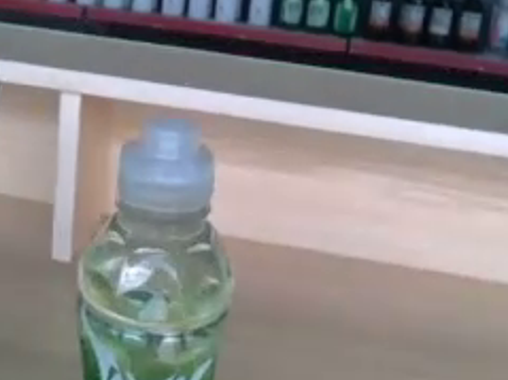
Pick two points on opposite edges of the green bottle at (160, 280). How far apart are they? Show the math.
Real size ≈ 5.6 cm
Edges: (77, 280), (232, 280)
Size in pixels = 232 - 77 = 155 px
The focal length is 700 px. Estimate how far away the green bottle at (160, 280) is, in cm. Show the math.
Depth = focal length * real size / size in pixels = 700 * 5.6 / 155 = 25.3 cm
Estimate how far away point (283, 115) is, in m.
0.534
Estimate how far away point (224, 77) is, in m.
0.585
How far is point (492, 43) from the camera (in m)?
1.904
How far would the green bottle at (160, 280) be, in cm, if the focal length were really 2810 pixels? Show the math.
Depth = focal length * real size / size in pixels = 2810 * 5.6 / 155 = 101.5 cm
